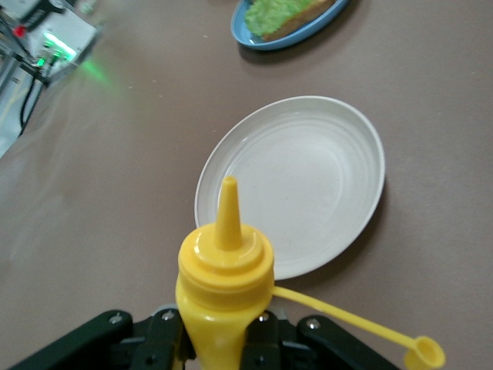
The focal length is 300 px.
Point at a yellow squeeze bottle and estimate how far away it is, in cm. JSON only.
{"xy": [225, 283], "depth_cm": 10.6}
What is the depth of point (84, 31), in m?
0.882
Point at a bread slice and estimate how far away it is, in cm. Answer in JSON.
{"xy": [302, 15], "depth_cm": 40.1}
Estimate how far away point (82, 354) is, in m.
0.097
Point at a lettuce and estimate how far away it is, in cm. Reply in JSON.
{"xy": [266, 15], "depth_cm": 42.0}
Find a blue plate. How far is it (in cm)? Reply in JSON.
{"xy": [243, 36], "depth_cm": 45.1}
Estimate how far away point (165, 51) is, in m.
0.610
